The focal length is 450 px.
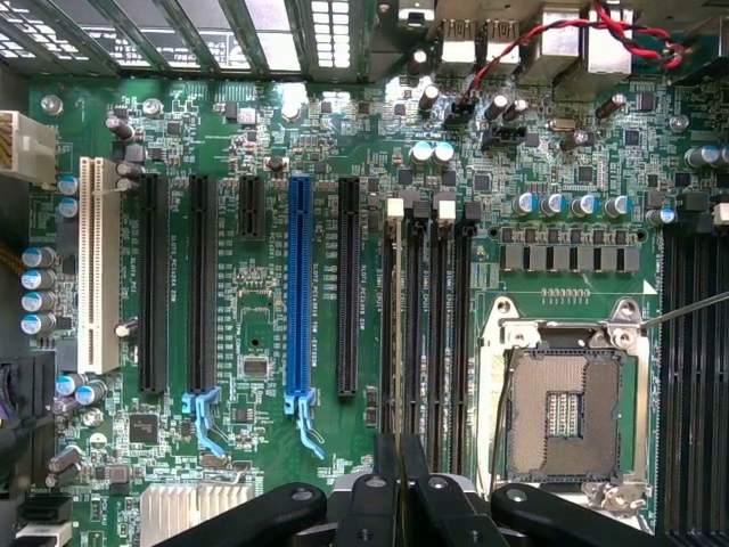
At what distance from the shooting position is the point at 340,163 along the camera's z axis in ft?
0.64

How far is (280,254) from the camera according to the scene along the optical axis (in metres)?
0.19

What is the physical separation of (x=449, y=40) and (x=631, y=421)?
18.2 centimetres

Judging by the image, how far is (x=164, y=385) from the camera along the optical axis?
18.9 cm

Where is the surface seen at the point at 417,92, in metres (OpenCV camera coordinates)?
(0.024, -0.081, 0.195)

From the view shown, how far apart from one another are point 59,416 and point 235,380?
0.252 ft

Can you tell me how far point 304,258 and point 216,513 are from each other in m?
0.11

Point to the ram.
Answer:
(395,320)

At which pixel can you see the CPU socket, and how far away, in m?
(566,416), 0.198 m

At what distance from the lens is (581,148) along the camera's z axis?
0.20 meters

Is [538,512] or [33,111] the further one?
[33,111]

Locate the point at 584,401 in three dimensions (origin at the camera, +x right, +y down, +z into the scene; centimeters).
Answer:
(9.8, 5.4, 19.6)

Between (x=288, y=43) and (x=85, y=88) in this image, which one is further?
(x=85, y=88)

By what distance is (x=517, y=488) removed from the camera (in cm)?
10.7

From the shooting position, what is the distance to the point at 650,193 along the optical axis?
19.7 centimetres

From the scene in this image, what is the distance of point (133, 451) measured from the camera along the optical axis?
192mm

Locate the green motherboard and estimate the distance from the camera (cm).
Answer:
[256, 331], 19.3 cm

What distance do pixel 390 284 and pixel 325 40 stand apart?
0.320 feet

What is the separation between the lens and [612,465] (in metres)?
0.20
